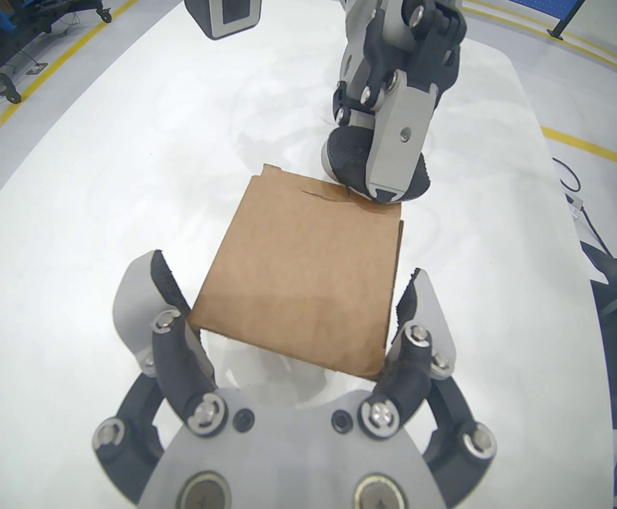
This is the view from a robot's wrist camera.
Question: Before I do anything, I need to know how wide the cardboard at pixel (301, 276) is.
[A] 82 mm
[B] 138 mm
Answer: A

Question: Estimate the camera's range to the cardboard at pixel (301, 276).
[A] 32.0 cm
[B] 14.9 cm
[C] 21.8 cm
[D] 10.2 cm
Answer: D

